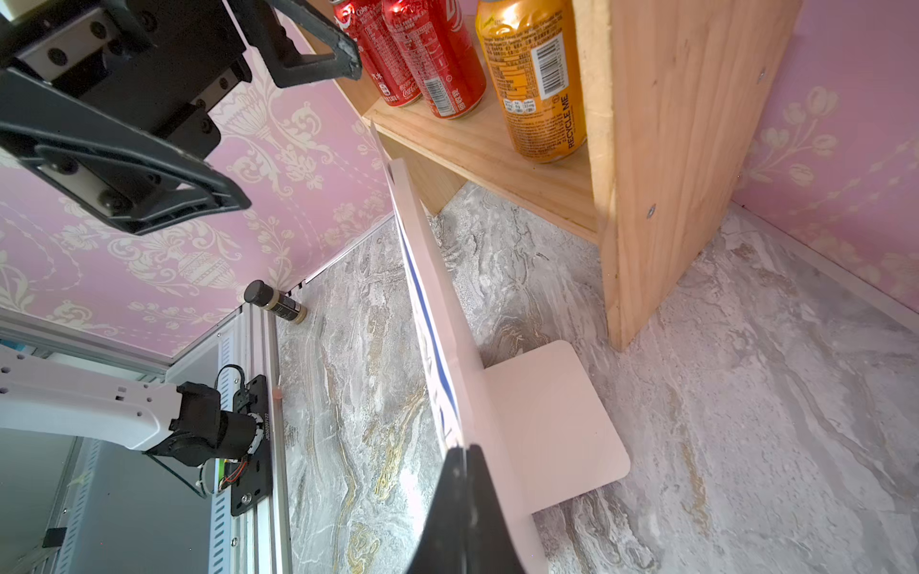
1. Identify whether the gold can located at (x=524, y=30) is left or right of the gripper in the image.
right
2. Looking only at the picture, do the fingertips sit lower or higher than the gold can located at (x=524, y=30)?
lower
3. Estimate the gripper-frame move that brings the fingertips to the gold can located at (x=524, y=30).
right: 3.5 centimetres, then up: 12.5 centimetres, then forward: 16.0 centimetres
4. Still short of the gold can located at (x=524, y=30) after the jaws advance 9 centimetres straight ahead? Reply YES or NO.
YES
